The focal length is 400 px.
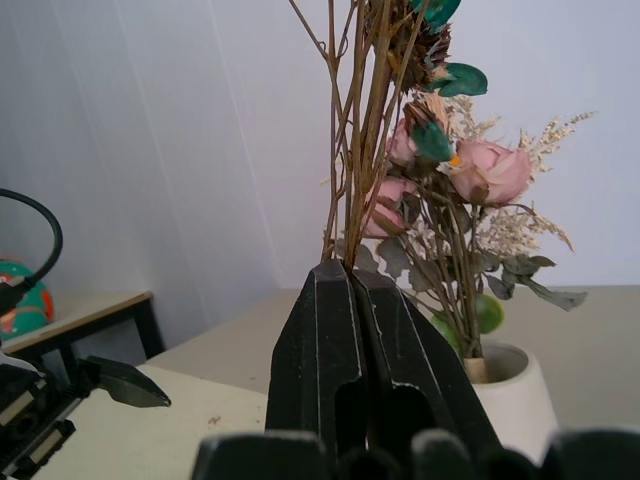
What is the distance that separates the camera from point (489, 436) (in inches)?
2.37

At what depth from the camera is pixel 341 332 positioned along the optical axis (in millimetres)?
66

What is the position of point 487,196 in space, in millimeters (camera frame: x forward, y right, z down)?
(233, 102, -26)

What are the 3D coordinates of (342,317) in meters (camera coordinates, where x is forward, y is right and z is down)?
(0.070, 0.005, 0.014)

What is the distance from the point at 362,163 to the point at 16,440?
0.236 meters

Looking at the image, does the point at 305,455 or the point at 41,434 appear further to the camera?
the point at 41,434

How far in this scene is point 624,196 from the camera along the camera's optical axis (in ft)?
1.850

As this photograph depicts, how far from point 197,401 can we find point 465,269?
45.9 centimetres

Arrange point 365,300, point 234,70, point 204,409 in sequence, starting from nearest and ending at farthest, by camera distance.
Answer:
point 365,300, point 204,409, point 234,70

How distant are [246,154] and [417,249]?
30.58 inches

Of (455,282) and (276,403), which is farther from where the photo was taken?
(455,282)

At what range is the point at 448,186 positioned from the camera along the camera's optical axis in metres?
0.239

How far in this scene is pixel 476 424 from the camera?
0.198 ft

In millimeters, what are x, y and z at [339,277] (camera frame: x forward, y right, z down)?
(83, 5, 8)

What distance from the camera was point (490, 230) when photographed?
10.16 inches

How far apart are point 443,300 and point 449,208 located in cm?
6.1

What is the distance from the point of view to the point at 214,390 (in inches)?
23.03

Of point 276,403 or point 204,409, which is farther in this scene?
point 204,409

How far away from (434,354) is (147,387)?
219mm

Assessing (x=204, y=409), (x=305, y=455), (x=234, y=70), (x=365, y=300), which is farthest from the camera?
(x=234, y=70)

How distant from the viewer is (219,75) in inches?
37.52

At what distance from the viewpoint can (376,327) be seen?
6.8cm

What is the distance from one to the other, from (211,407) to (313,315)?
0.531 metres
